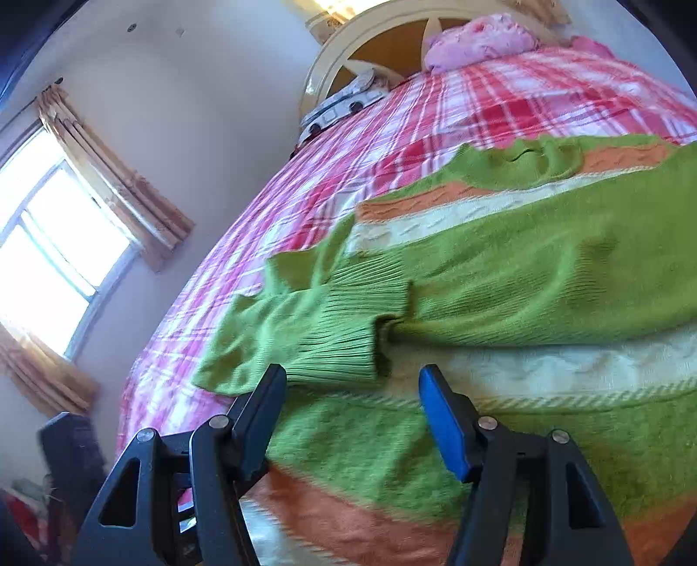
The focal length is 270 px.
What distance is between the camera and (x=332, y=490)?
106mm

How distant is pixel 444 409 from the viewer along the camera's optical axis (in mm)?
82

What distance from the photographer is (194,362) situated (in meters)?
0.339

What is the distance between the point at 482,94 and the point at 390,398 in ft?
1.849

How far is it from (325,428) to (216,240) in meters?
1.797

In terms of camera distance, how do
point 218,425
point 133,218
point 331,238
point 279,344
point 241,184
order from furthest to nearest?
point 241,184, point 133,218, point 331,238, point 279,344, point 218,425

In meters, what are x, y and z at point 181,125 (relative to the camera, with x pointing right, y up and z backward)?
(-1.275, 1.311, -1.389)

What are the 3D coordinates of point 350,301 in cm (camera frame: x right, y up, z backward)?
(-0.1, -0.1, -16.8)

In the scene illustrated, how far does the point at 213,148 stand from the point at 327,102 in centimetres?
99.9

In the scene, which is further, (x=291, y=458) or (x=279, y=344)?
(x=279, y=344)

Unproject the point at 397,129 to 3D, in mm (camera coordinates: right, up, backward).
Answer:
(94, 355, -471)

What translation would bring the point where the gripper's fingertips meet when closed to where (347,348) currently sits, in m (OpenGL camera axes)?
(-0.003, 0.012, -0.006)

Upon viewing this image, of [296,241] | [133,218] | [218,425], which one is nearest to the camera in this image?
[218,425]

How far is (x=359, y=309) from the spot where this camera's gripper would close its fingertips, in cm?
4.3

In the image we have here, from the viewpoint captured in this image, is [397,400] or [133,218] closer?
[397,400]

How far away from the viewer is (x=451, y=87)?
1.711ft

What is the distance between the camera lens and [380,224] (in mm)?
242

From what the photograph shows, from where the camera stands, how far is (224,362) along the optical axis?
9.44 inches

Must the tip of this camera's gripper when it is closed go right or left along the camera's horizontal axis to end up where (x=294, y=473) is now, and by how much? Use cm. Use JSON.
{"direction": "left", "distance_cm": 3.2}

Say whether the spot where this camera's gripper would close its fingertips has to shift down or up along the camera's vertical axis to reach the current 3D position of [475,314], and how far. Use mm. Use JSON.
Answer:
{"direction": "up", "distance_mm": 30}

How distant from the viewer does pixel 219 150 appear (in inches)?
64.79

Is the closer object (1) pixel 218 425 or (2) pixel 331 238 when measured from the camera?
(1) pixel 218 425

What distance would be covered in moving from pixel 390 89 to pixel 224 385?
1574 mm

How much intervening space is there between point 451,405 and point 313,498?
0.285 ft

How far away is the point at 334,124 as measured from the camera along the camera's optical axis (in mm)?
1217

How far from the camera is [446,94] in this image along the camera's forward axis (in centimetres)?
48.5

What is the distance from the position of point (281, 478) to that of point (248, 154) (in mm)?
2296
